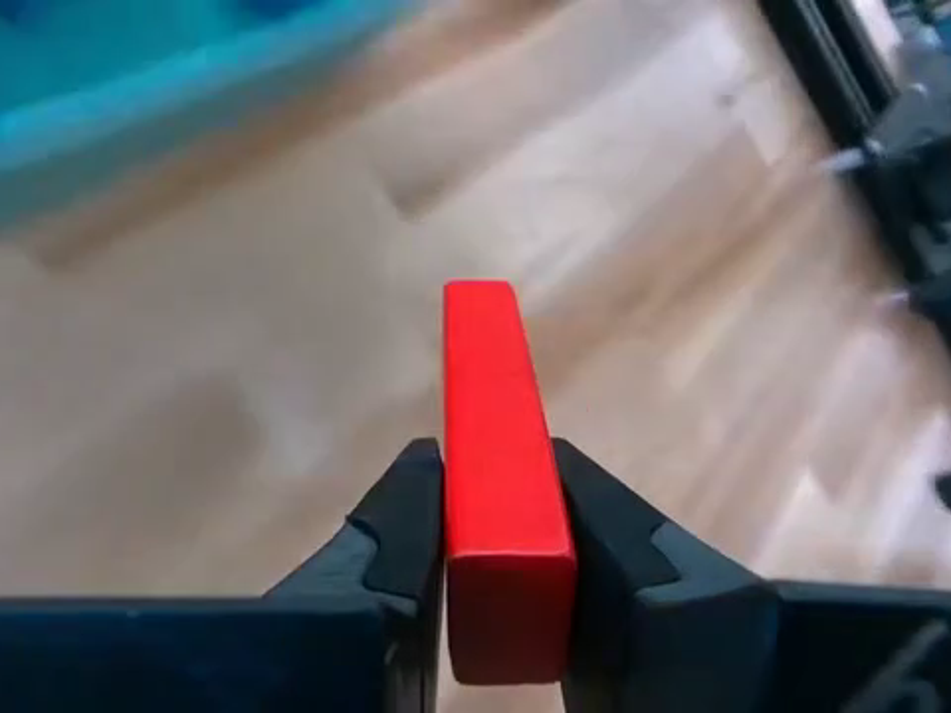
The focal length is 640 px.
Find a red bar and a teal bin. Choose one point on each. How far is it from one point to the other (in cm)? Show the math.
Red bar: at (510, 541), depth: about 7.4 cm
Teal bin: at (171, 68), depth: about 20.3 cm
Difference in the image plane: about 14.7 cm
Depth difference = 20.3 - 7.4 = 12.9 cm
Straight-line distance = sqrt(difference in the image plane^2 + depth difference^2) = sqrt(14.7^2 + 12.9^2) = 19.6 cm
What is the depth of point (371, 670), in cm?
3.6
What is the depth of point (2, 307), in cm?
17.0
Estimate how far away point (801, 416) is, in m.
0.344
